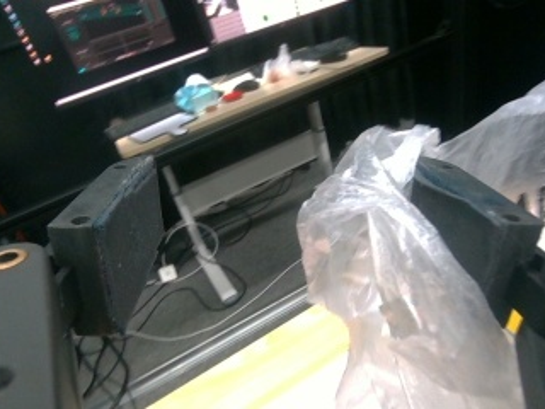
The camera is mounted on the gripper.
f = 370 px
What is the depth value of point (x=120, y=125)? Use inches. 50.3 inches
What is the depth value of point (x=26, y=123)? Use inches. 59.0 inches
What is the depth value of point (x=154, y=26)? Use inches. 52.7 inches
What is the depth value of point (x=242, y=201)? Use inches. 85.2 inches
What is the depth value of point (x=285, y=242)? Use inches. 69.8 inches
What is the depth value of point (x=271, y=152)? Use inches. 69.9 inches
